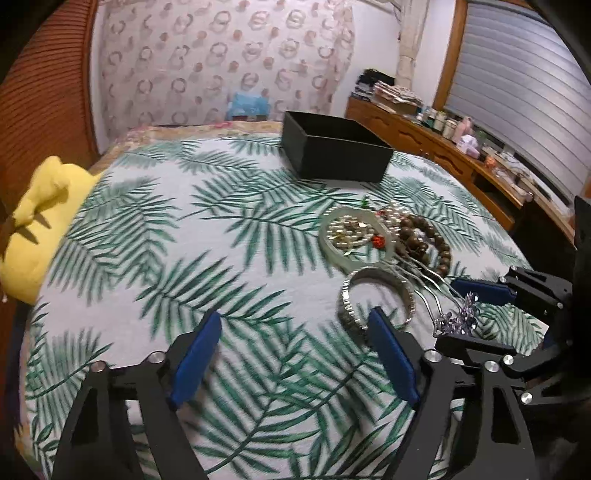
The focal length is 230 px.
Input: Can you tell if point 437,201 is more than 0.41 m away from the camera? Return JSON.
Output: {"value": false}
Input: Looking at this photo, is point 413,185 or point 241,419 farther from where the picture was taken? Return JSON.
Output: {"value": "point 413,185"}
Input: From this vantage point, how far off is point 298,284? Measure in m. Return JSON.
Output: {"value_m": 0.164}
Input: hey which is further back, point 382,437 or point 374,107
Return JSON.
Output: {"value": "point 374,107"}
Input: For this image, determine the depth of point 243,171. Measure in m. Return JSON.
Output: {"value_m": 0.263}
